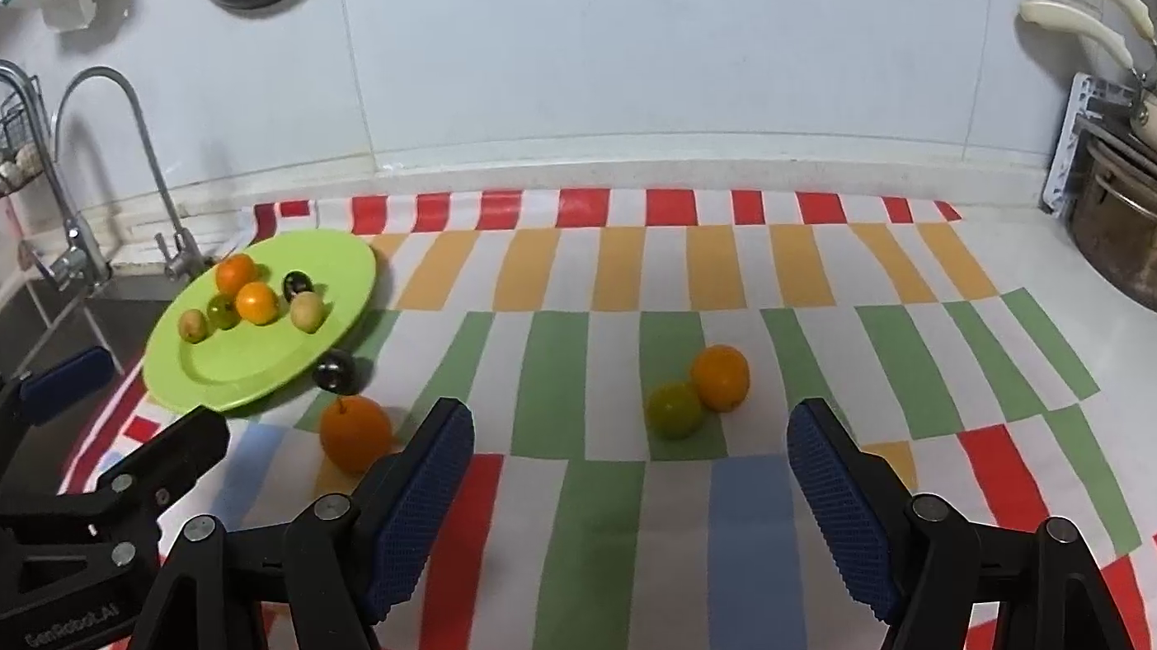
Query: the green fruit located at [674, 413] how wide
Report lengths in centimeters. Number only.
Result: 2.8
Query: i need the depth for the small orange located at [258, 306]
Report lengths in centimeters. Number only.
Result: 30.0
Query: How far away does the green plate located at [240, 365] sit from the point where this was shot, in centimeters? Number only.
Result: 27.4
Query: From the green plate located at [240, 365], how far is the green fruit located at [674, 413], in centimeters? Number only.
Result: 29.8
